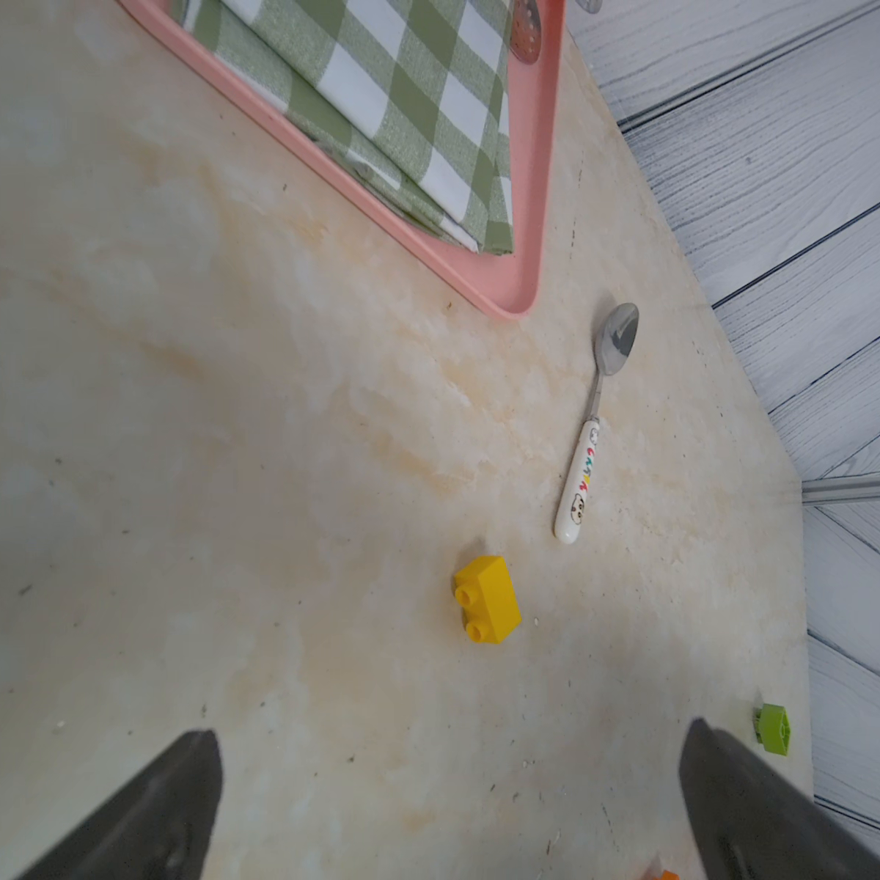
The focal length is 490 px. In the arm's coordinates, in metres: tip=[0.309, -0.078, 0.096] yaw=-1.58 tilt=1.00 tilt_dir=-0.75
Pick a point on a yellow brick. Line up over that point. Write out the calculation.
Yellow brick: at (488, 600)
Spot straight below the gripper: (241, 683)
Offset right in the image ≈ 0.102 m
Offset up in the image ≈ 0.020 m
Image right, in the arm's axes = (cos(yaw), sin(yaw)) = (cos(-1.58), sin(-1.58)) = (-0.009, -1.000)
Image up, in the arm's axes = (-sin(yaw), cos(yaw)) = (1.000, -0.009)
Move = offset right × image right + offset up × image up = 0.102 × (-0.009, -1.000) + 0.020 × (1.000, -0.009) = (0.019, -0.102) m
Goal = tip + move = (0.309, -0.078) + (0.019, -0.102) = (0.328, -0.180) m
Distance to move = √(0.019² + (-0.102)²) = 0.104 m
Lined up before the move (within 0.02 m)? 0.104 ≥ 0.02, so no
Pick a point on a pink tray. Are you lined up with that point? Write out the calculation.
Pink tray: at (501, 282)
Spot straight below the gripper: (241, 683)
Offset right in the image ≈ 0.127 m
Offset up in the image ≈ 0.178 m
Image right, in the arm's axes = (cos(yaw), sin(yaw)) = (cos(-1.58), sin(-1.58)) = (-0.009, -1.000)
Image up, in the arm's axes = (-sin(yaw), cos(yaw)) = (1.000, -0.009)
Move = offset right × image right + offset up × image up = 0.127 × (-0.009, -1.000) + 0.178 × (1.000, -0.009) = (0.177, -0.129) m
Goal = tip + move = (0.309, -0.078) + (0.177, -0.129) = (0.486, -0.207) m
Distance to move = √(0.177² + (-0.129)²) = 0.219 m
Lined up (within 0.02 m)? 0.219 ≥ 0.02, so no
